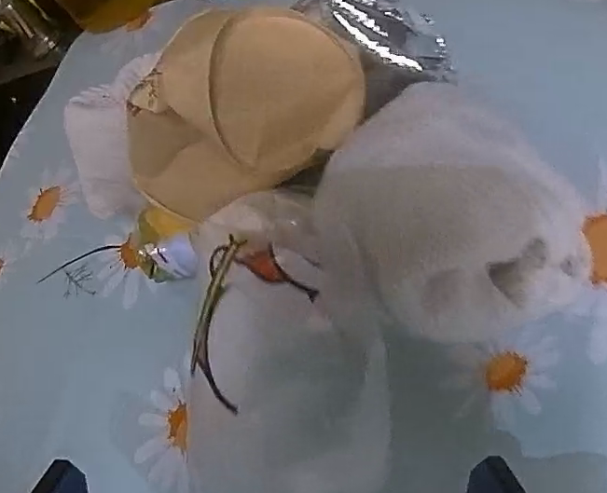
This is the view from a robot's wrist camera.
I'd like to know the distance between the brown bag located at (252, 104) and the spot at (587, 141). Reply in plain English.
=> Somewhere around 121 mm.
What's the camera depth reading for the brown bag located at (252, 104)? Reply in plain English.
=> Roughly 152 mm.
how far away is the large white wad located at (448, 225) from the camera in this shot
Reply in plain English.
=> Approximately 125 mm.
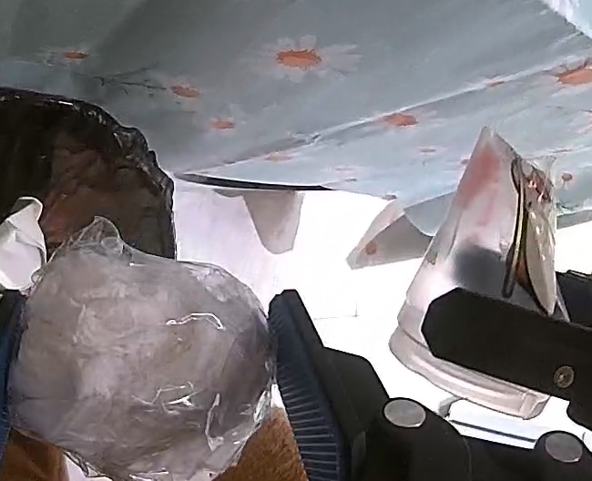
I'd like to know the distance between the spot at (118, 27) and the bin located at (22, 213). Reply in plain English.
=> Somewhere around 253 mm.
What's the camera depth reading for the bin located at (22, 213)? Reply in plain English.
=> Roughly 425 mm.
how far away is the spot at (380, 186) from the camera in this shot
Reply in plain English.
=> Approximately 686 mm.
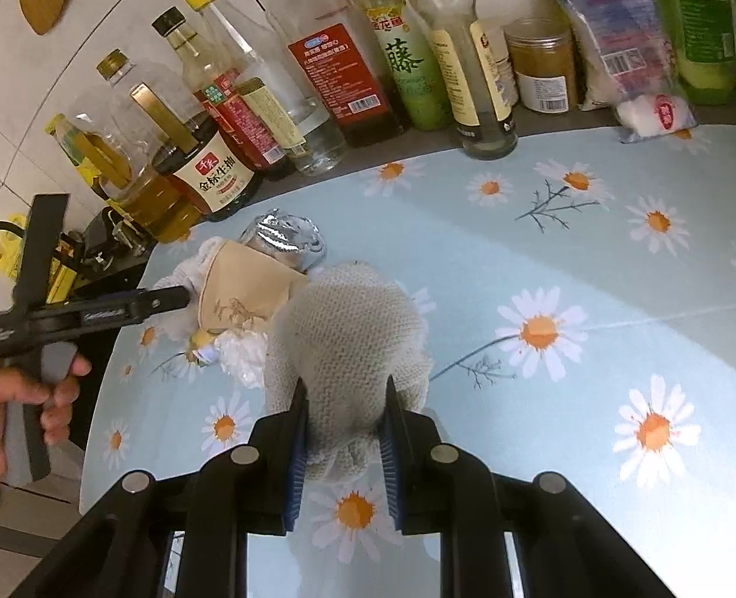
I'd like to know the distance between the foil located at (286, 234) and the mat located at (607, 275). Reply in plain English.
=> Somewhere around 239 mm.
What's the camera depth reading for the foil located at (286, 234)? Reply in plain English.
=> Roughly 275 mm.
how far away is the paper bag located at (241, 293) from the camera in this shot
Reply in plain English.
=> Approximately 238 mm.
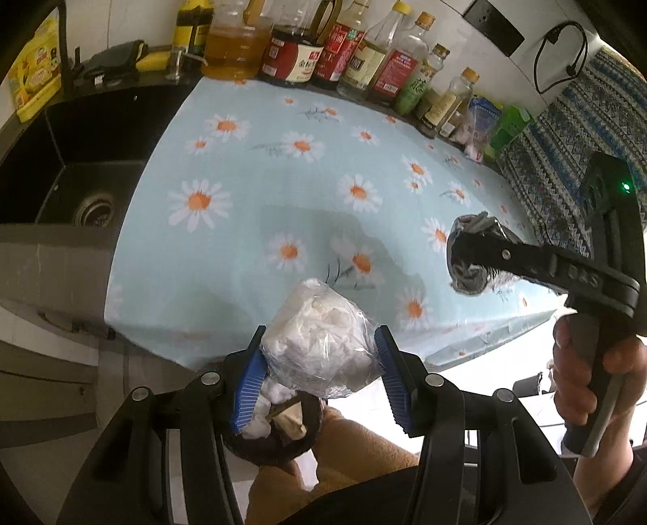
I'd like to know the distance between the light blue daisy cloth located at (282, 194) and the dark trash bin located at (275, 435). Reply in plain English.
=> Somewhere around 533 mm.
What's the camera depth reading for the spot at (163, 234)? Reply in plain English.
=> Roughly 190 mm.
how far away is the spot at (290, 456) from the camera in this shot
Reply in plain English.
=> Approximately 417 mm.
